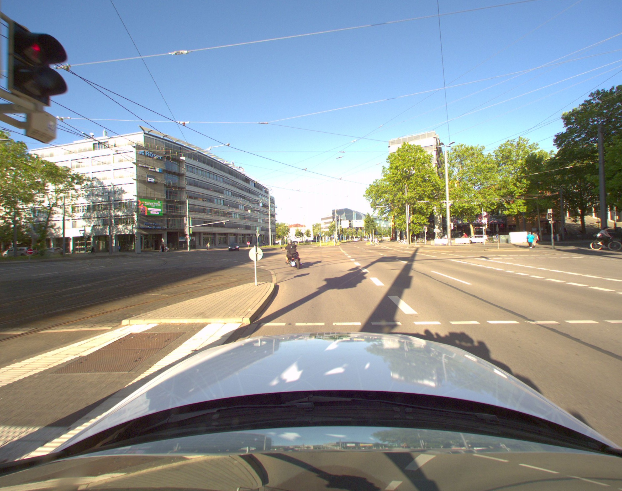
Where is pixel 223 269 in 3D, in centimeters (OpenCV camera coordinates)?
(-491, 129, 1482)

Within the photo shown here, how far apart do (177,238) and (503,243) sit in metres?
64.6

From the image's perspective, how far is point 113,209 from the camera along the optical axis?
55.9 m

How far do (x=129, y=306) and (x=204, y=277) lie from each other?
4.79 metres

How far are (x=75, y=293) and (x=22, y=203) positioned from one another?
151ft

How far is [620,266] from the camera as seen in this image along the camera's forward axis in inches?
413

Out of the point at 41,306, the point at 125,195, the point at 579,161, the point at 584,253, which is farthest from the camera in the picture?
the point at 125,195

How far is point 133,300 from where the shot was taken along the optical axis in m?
7.27

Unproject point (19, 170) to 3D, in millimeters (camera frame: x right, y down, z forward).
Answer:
(-45173, -11651, 42223)

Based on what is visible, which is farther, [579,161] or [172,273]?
[579,161]

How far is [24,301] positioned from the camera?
8062mm

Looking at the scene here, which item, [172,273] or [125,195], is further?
[125,195]

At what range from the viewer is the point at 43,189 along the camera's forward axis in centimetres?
3990

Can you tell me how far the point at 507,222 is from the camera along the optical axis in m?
71.8

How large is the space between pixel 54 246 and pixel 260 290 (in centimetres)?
7861

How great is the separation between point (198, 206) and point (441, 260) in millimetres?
63080

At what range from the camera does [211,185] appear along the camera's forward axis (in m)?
70.3

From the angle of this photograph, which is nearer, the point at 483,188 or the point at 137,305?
the point at 137,305

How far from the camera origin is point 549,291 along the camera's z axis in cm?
654

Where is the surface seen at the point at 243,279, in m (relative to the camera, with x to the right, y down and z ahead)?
(-2.62, 1.32, 10.22)

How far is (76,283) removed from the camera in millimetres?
11485

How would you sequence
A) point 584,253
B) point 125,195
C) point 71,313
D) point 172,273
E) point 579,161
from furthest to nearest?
point 125,195
point 579,161
point 584,253
point 172,273
point 71,313

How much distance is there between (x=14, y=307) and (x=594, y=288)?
15.6 metres
